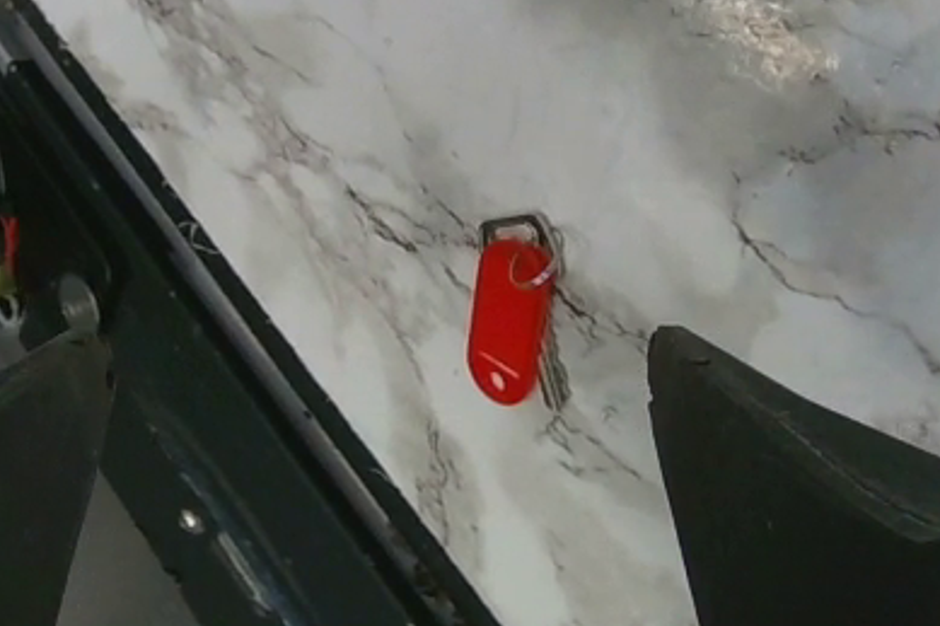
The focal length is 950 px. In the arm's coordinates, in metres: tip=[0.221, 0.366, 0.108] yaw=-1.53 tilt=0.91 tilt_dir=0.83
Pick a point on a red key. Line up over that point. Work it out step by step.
Red key: at (515, 279)
Going straight down, the gripper lands at: (665, 221)
Error right in the image ≈ -0.038 m
Error up in the image ≈ -0.021 m
Image right, in the arm's axes = (cos(yaw), sin(yaw)) = (cos(-1.53), sin(-1.53)) = (0.041, -0.999)
Image up, in the arm's axes = (-sin(yaw), cos(yaw)) = (0.999, 0.041)
Move = error right × image right + error up × image up = -0.038 × (0.041, -0.999) + (-0.021) × (0.999, 0.041) = (-0.023, 0.037) m
Goal = tip + move = (0.221, 0.366) + (-0.023, 0.037) = (0.198, 0.403) m
Length of the move = √((-0.023)² + 0.037²) = 0.044 m
Lined up before the move (within 0.02 m)? 0.044 ≥ 0.02, so no
